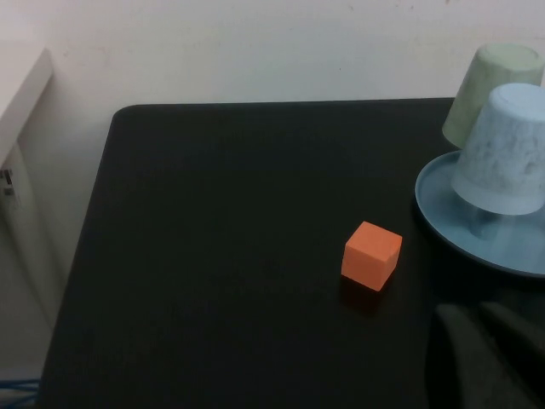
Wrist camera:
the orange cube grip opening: 0.05 m
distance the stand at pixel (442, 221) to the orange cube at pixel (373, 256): 0.12 m
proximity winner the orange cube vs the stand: the orange cube
